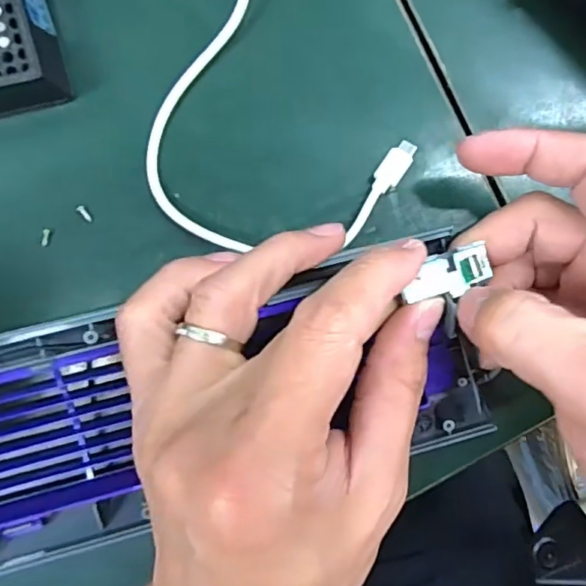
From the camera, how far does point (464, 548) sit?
346 mm

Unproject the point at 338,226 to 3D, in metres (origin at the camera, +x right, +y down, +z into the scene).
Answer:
(0.020, -0.026, 0.203)

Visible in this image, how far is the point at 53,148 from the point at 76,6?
62 mm

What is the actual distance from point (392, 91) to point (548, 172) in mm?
88

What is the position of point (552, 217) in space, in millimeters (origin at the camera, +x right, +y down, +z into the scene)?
(95, -28, 179)

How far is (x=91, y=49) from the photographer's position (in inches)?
9.73

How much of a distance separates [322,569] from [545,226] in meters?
0.133

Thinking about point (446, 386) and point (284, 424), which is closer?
point (284, 424)

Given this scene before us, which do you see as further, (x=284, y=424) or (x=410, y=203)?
(x=410, y=203)

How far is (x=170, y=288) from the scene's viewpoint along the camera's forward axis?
0.635ft

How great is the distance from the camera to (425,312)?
180 mm

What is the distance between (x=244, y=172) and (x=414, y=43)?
0.307 feet

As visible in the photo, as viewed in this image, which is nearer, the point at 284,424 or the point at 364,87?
the point at 284,424

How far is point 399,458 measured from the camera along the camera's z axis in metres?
0.175

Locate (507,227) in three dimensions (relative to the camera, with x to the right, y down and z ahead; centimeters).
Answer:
(8.0, -2.4, 18.5)

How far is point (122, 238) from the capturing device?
0.247 metres

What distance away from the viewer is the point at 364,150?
0.232 metres

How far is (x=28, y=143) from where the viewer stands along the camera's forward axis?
0.798 ft

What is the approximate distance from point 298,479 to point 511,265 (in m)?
0.115

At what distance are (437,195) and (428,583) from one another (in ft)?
0.841

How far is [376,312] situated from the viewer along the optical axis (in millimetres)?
154
